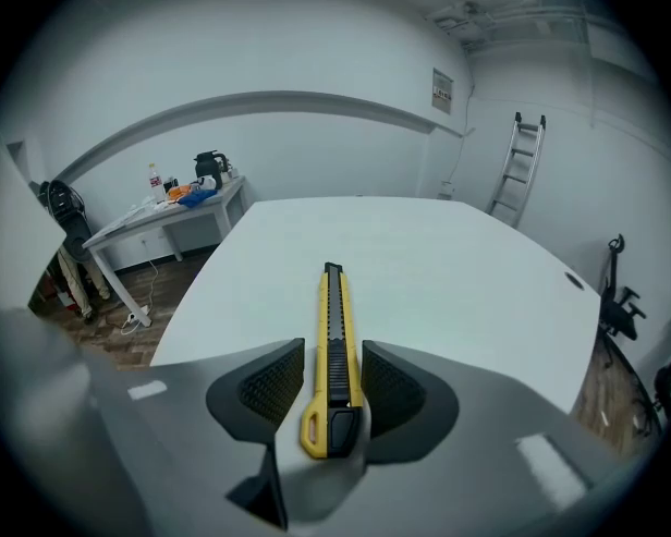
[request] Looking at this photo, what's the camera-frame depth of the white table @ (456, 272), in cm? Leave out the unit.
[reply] 19.6
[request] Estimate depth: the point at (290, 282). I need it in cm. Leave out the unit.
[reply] 17.8
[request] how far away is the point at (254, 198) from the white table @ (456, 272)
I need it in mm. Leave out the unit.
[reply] 1815
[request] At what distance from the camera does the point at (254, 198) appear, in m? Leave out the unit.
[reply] 1.524
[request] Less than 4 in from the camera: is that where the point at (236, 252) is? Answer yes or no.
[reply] No.
